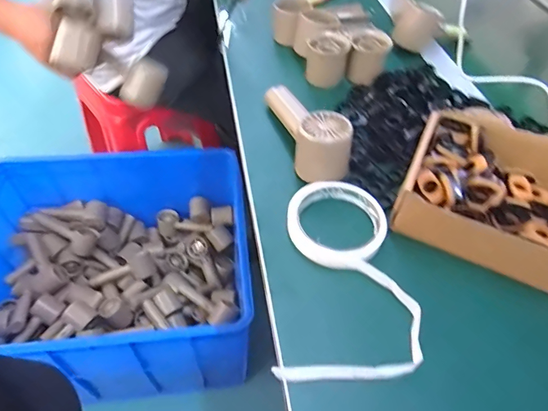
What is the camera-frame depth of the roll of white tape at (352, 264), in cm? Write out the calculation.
Edges: (343, 182), (343, 380)
Actual size parallel to the image plane ~ 17.8 cm
Size in pixels = 380 - 182 = 198 px
Focal length ~ 400 px
Distance from the camera = focal length * actual size / size in pixels = 400 * 17.8 / 198 = 36.0 cm
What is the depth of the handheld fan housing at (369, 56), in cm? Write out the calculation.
Edges: (369, 27), (369, 84)
Actual size parallel to the image plane ~ 7.8 cm
Size in pixels = 84 - 27 = 57 px
Distance from the camera = focal length * actual size / size in pixels = 400 * 7.8 / 57 = 54.7 cm
